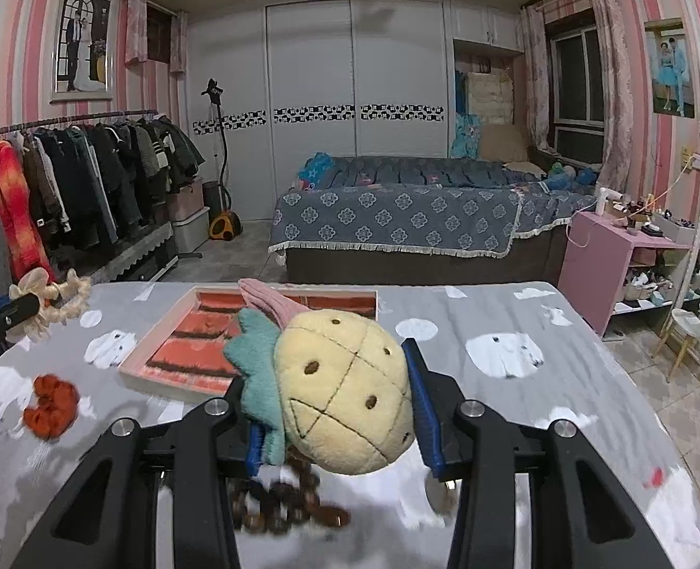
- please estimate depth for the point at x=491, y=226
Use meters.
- 1.548 meters
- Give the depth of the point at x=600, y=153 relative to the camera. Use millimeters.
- 2010 millimeters
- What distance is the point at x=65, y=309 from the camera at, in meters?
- 0.190 meters
